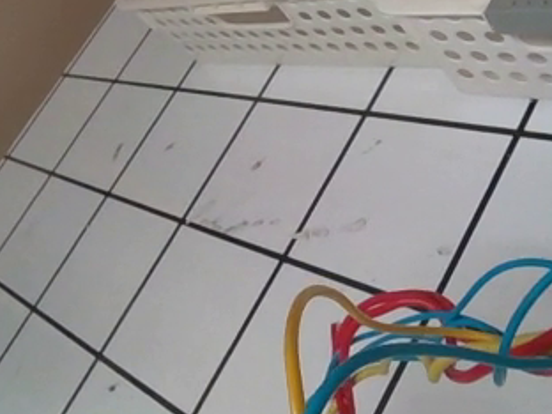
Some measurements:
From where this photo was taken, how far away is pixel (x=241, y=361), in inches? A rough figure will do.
15 inches, roughly.
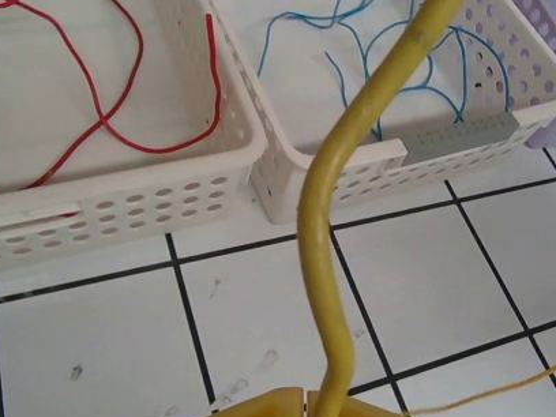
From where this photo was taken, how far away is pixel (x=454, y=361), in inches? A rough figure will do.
12 inches, roughly.
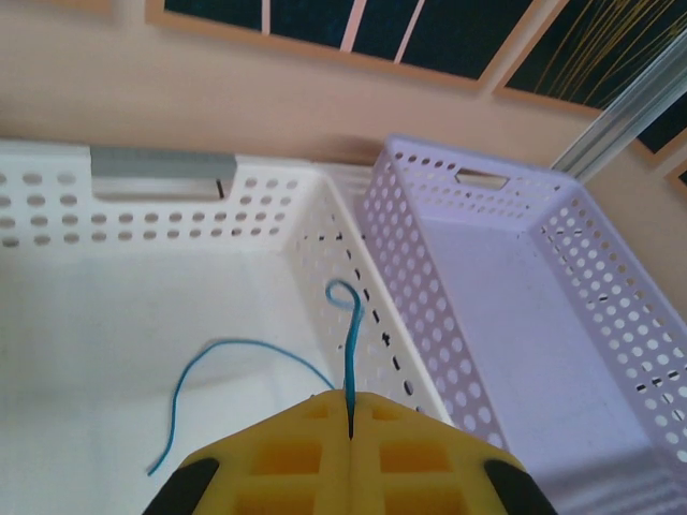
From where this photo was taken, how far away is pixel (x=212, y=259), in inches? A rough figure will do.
12 inches, roughly.
